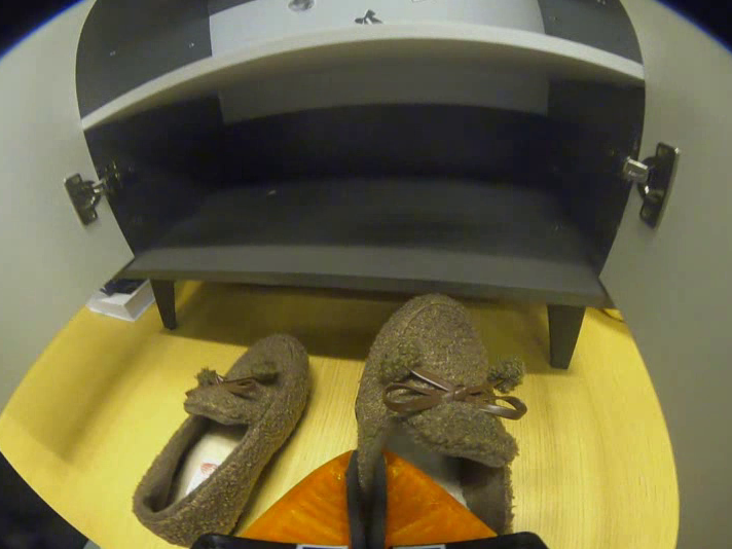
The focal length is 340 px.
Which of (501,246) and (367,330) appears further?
(367,330)

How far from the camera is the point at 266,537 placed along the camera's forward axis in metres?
0.06

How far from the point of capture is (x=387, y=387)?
5.29 inches

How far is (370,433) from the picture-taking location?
0.409 ft

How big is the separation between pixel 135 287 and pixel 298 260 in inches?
12.16

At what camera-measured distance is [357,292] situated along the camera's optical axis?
392 mm

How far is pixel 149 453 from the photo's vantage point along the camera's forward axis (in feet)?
0.69

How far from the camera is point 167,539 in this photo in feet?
0.32

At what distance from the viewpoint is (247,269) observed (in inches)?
9.79

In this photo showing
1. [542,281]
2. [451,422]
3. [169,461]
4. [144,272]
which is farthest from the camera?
[144,272]

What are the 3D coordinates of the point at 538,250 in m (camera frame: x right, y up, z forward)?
(0.143, 0.027, 0.249)

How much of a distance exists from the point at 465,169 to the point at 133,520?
23.78 inches

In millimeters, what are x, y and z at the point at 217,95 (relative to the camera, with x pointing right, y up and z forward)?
(-238, 347, 424)

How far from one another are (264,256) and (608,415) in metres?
0.35

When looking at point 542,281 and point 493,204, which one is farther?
point 493,204

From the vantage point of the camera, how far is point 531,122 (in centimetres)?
37.2

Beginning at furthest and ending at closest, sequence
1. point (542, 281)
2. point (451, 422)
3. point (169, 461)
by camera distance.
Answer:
point (542, 281) → point (169, 461) → point (451, 422)

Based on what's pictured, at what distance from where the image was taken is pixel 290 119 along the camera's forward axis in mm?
442

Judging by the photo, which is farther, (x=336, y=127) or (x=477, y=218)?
(x=336, y=127)

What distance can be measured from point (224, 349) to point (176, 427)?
11.2 cm

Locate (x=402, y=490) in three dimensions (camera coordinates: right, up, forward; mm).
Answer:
(14, -88, 94)

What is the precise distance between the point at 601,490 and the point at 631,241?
0.22 m
